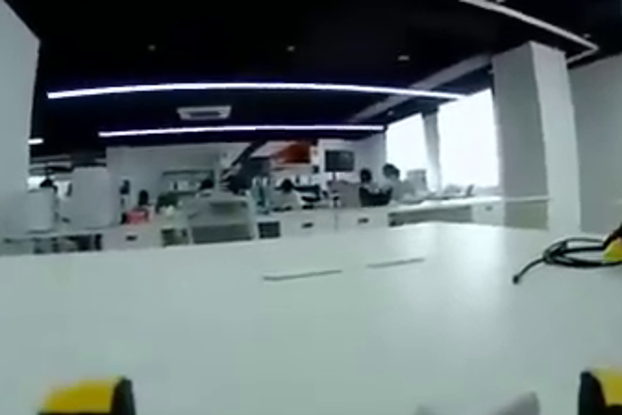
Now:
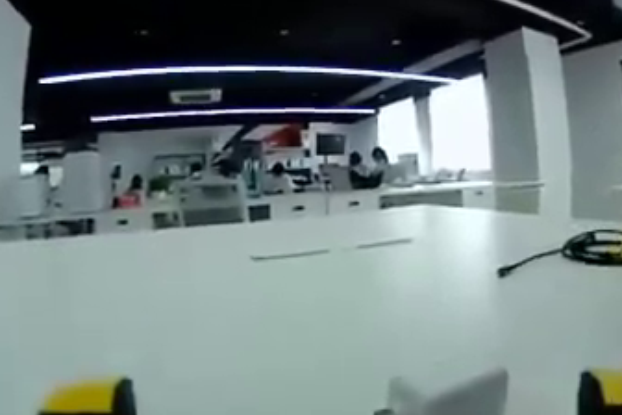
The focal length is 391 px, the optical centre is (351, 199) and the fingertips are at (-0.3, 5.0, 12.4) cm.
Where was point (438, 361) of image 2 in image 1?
[462, 387]
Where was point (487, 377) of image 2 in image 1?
[518, 404]
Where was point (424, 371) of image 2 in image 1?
[451, 401]
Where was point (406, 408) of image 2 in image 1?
out of view
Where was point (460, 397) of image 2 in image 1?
out of view
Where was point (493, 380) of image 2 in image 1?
[524, 408]
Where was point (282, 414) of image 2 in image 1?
out of view
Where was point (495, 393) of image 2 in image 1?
out of view
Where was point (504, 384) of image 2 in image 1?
[535, 411]
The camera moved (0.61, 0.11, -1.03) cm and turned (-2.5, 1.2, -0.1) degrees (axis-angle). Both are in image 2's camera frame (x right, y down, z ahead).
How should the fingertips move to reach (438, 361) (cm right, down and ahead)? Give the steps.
Match in image 1: (462, 387)
Lens distortion: too large to triangulate
Depth ≈ 16.8 cm
Right of the camera ≈ 4.1 cm
Down from the camera ≈ 7.6 cm
From the fingertips = (right, down, depth) − fingertips = (4.1, 7.6, 16.8) − (-0.3, 5.0, 12.4) = (4.4, 2.6, 4.4) cm
Would closing now pinch that exact spot? no
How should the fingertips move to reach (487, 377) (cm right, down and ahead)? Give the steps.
Match in image 1: (518, 404)
Lens distortion: too large to triangulate
Depth ≈ 15.1 cm
Right of the camera ≈ 6.0 cm
Down from the camera ≈ 7.8 cm
From the fingertips = (right, down, depth) − fingertips = (6.0, 7.8, 15.1) − (-0.3, 5.0, 12.4) = (6.3, 2.8, 2.7) cm
Would closing now pinch that exact spot? no
